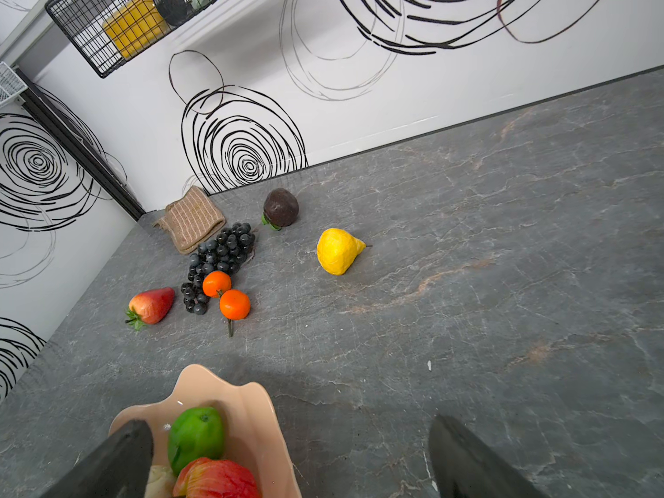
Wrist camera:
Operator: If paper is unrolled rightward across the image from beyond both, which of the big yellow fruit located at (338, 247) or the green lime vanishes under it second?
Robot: the big yellow fruit
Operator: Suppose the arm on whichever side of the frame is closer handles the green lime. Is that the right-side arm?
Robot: no
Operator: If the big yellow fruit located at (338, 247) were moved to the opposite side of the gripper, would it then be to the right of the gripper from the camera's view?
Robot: no
